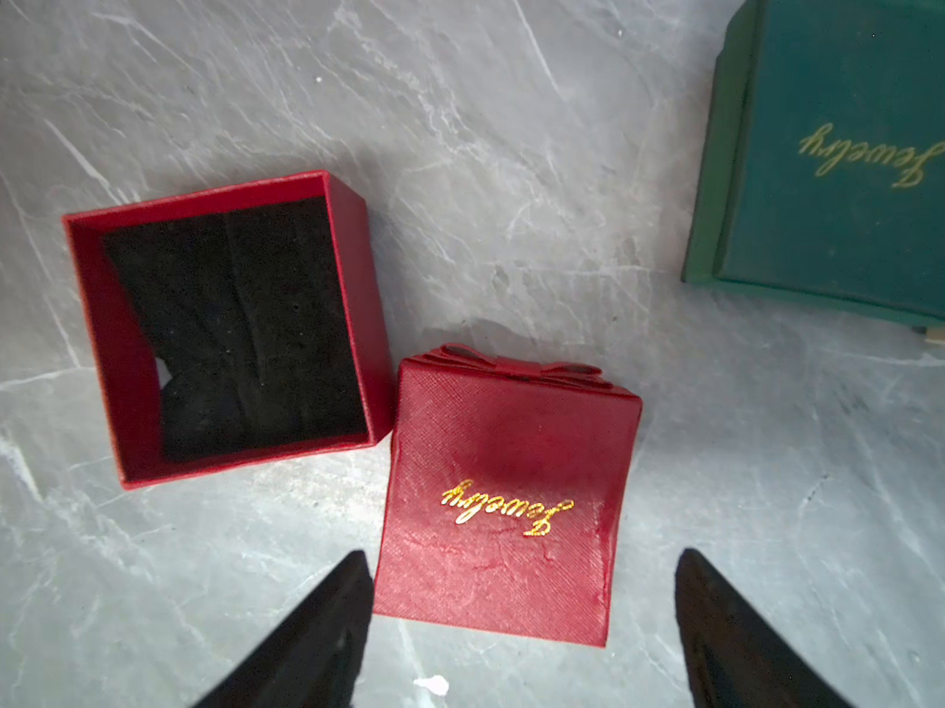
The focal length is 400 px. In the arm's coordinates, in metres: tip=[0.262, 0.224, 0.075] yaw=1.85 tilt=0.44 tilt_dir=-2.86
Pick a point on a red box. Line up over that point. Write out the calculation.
Red box: pixel (360, 294)
Going straight down, the gripper lands at: (525, 498)
Gap right in the image ≈ -0.057 m
Gap up in the image ≈ 0.065 m
Image right, in the arm's axes = (cos(yaw), sin(yaw)) = (cos(1.85), sin(1.85)) = (-0.276, 0.961)
Image up, in the arm's axes = (-sin(yaw), cos(yaw)) = (-0.961, -0.276)
Move = gap right × image right + gap up × image up = -0.057 × (-0.276, 0.961) + 0.065 × (-0.961, -0.276) = (-0.047, -0.073) m
New position = tip + move = (0.262, 0.224) + (-0.047, -0.073) = (0.215, 0.151) m
Length of the move = √((-0.047)² + (-0.073)²) = 0.087 m
Lined up to begin with (within 0.02 m)? 0.087 ≥ 0.02, so no
